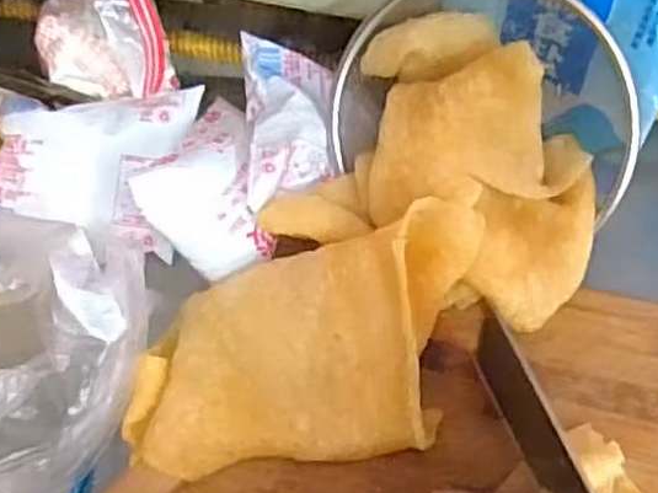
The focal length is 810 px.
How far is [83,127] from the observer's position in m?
0.514

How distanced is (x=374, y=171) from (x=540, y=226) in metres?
0.099

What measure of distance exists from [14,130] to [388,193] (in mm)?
237

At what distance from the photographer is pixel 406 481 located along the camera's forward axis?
0.440 m

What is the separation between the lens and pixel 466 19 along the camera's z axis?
0.456 m

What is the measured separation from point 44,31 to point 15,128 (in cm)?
7.9

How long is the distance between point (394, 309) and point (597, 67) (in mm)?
186

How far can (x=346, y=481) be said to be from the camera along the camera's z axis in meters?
0.443

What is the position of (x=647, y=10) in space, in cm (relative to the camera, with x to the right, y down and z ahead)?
(17.1, -12.7, 41.4)

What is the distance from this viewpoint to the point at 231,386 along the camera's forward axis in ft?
1.440

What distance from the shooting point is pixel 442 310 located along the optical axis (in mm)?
463

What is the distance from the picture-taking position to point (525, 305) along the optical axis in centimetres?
44.1

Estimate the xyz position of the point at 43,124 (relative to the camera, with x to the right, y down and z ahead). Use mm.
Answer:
(-171, -74, 514)

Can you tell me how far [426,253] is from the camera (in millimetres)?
425

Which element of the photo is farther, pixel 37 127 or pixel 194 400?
pixel 37 127

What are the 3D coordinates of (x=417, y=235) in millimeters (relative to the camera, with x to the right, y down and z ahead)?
(47, -6, 423)

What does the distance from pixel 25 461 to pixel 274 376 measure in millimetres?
139

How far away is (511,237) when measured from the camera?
444mm

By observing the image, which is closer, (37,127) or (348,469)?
(348,469)

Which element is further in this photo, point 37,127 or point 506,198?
point 37,127

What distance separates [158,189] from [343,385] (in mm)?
148
